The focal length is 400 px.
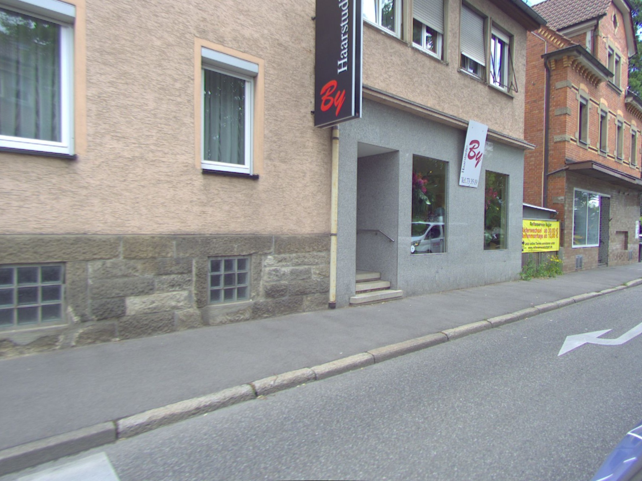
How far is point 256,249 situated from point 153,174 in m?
1.75

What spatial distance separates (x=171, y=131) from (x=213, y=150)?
103cm

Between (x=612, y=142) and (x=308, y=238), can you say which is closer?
(x=308, y=238)

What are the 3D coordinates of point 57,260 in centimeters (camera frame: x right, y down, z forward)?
(-290, 22, 439)

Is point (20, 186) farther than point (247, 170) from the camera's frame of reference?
No

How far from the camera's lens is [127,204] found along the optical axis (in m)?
4.85

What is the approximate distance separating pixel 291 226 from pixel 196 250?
1.66 meters

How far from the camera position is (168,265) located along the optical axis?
16.9 ft

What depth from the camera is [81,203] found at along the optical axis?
14.9 feet

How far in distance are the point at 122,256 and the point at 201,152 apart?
69.2 inches

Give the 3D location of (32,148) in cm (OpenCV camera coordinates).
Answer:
(-317, -98, 437)

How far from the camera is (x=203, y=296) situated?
17.9 ft

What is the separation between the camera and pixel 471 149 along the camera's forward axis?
31.6 ft

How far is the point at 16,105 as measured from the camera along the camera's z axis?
463cm

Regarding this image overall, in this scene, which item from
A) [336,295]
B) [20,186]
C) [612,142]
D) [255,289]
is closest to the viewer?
[20,186]

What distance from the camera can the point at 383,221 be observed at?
27.9 ft

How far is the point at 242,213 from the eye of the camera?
19.2 feet

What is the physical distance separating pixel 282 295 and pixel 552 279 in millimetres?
9517

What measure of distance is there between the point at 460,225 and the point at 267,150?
5.61 meters

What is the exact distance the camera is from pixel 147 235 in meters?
4.97

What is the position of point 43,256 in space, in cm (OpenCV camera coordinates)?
(-297, 16, 427)

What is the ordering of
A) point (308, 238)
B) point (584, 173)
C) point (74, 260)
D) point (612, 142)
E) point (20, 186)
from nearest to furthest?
point (20, 186) < point (74, 260) < point (308, 238) < point (584, 173) < point (612, 142)

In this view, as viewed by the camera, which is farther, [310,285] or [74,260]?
[310,285]
